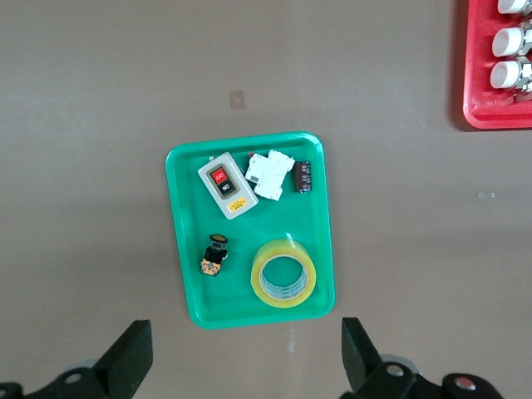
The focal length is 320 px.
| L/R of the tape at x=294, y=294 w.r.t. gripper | right |
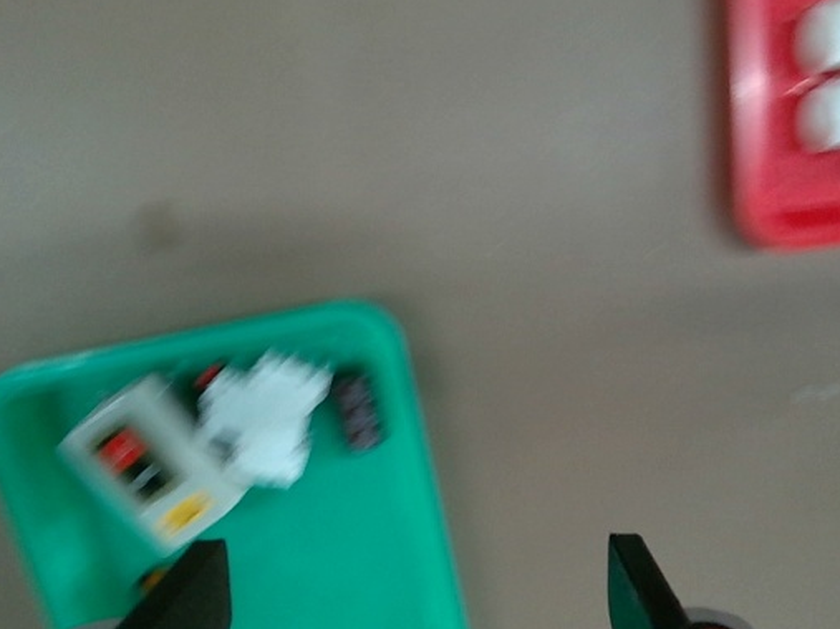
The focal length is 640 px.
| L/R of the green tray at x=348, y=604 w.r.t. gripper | left |
